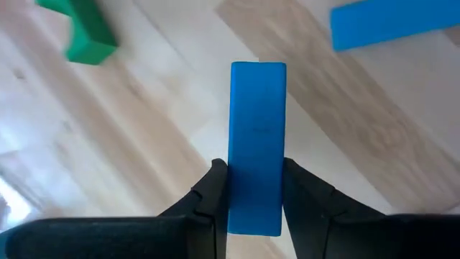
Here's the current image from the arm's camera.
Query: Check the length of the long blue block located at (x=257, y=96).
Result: 2.9 inches
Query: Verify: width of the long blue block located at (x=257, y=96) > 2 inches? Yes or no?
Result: no
